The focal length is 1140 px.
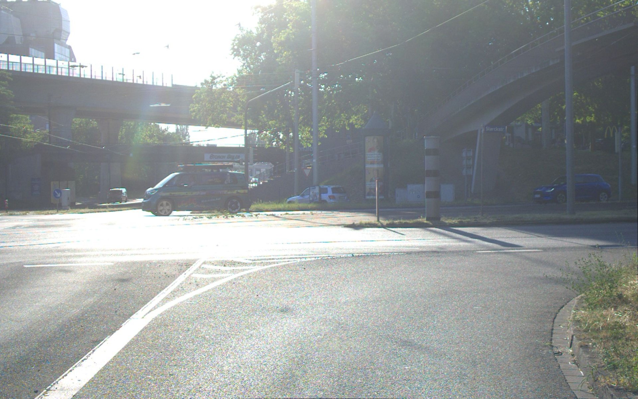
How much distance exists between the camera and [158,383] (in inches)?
333

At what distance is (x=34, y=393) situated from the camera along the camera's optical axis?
26.3 feet

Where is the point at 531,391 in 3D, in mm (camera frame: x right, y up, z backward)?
(1563, -1419, -8288)

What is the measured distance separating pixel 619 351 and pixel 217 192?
40.8m

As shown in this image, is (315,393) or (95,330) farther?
(95,330)

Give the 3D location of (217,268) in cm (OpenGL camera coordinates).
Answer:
(-163, -119, -1865)

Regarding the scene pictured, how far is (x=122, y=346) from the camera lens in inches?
400

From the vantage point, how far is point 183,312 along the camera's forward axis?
12.7 meters

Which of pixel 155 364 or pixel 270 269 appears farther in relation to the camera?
pixel 270 269

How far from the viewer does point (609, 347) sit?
942cm

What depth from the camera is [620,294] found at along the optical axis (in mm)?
12268

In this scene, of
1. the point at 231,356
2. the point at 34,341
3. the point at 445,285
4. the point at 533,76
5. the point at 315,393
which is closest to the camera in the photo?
the point at 315,393

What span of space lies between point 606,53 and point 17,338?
4051 centimetres

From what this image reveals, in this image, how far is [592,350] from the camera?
9455 millimetres

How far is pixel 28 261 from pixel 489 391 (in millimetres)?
13456

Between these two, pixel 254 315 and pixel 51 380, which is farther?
pixel 254 315

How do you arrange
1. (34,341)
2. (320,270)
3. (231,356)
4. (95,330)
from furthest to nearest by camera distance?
(320,270)
(95,330)
(34,341)
(231,356)

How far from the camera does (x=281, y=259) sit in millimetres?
20069

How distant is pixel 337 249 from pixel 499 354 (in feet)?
43.5

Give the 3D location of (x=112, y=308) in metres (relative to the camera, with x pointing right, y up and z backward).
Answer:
(-2.37, -1.29, -13.18)

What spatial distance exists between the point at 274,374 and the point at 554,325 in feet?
13.9

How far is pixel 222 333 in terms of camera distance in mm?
10988

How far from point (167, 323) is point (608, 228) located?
69.2ft
